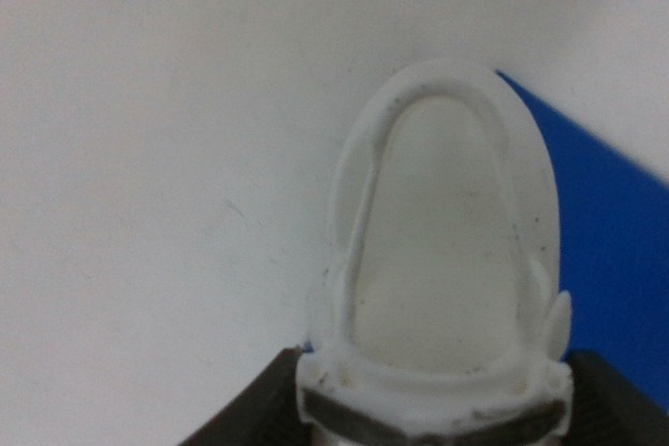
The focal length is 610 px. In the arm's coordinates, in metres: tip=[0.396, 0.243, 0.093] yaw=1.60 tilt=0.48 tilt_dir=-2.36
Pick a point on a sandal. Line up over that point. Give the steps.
Sandal: pixel (430, 291)
Going straight down, the gripper lands at: (432, 403)
Offset right in the picture ≈ -0.010 m
Offset up in the picture ≈ 0.019 m
Picture right, in the arm's axes = (cos(yaw), sin(yaw)) = (cos(1.60), sin(1.60)) = (-0.029, 1.000)
Picture up, in the arm's axes = (-sin(yaw), cos(yaw)) = (-1.000, -0.029)
Move = offset right * picture right + offset up * picture up = -0.010 * (-0.029, 1.000) + 0.019 * (-1.000, -0.029) = (-0.019, -0.011) m
Goal = tip + move = (0.396, 0.243) + (-0.019, -0.011) = (0.377, 0.232) m
Length of the move = sqrt((-0.019)^2 + (-0.011)^2) = 0.022 m
Already lined up (within 0.02 m)? 0.022 >= 0.02, so no
